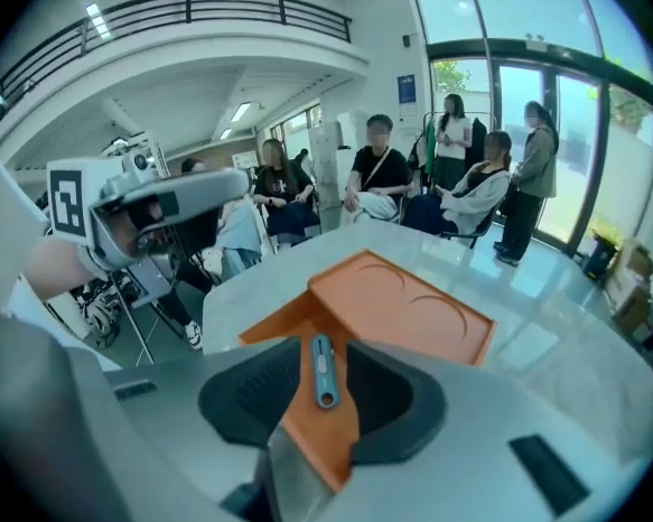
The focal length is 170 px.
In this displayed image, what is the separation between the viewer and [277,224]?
48.42 inches

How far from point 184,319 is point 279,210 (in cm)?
112.6

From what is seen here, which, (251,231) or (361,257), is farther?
(251,231)

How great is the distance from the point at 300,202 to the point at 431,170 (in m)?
2.07

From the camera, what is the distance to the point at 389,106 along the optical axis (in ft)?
6.62

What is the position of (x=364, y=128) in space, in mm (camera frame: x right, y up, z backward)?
(662, 2315, -2450)

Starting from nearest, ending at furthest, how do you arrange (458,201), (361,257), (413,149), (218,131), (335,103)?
(361,257), (458,201), (413,149), (335,103), (218,131)

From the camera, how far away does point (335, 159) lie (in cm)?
299.4

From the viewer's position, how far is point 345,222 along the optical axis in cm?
121.8

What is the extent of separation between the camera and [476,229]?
0.98 metres

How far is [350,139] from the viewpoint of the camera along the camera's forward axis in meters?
2.58

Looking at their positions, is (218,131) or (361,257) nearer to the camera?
(361,257)

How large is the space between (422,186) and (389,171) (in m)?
1.60

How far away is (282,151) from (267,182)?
0.987 feet

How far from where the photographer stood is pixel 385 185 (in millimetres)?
1263

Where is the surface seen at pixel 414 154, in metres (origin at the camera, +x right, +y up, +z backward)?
(1.333, 1.610, -2.113)

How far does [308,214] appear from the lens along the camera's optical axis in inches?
51.57

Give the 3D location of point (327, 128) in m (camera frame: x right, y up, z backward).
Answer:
(0.018, 2.509, -2.698)

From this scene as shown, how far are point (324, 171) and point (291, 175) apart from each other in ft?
7.74

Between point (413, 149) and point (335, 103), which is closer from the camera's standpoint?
point (413, 149)

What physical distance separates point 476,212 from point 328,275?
4.051ft

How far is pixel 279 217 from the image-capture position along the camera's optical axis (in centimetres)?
122.5

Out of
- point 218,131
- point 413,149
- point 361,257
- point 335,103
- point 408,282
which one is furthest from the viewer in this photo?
point 218,131
